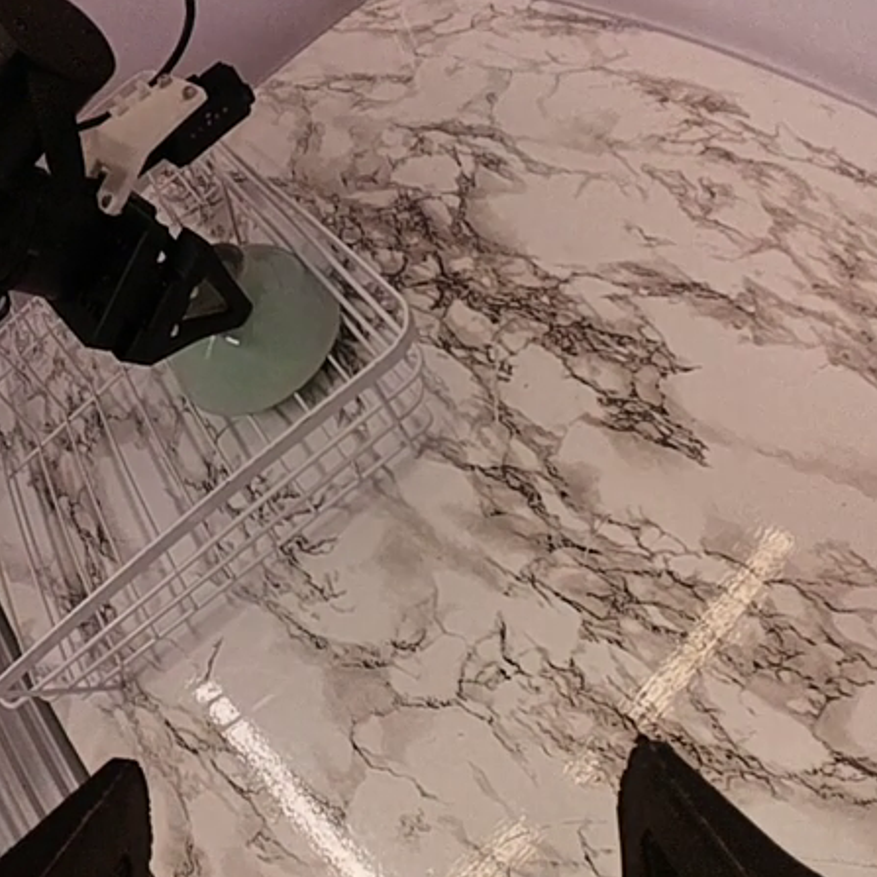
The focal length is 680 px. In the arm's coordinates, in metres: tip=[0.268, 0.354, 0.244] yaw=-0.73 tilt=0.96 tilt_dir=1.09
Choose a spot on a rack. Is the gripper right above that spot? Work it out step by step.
Rack: at (116, 507)
Spot straight below the gripper: (540, 768)
Offset right in the image ≈ -0.271 m
Offset up in the image ≈ 0.174 m
Image right, in the arm's axes = (cos(yaw), sin(yaw)) = (cos(-0.73), sin(-0.73)) = (0.745, -0.667)
Image up, in the arm's axes = (-sin(yaw), cos(yaw)) = (0.667, 0.745)
Move = offset right · image right + offset up · image up = -0.271 · (0.745, -0.667) + 0.174 · (0.667, 0.745) = (-0.086, 0.310) m
Target = tip + move = (0.268, 0.354) + (-0.086, 0.310) = (0.182, 0.664) m
Distance to move = √((-0.086)² + 0.310²) = 0.322 m
Lined up (within 0.02 m)? 0.322 ≥ 0.02, so no
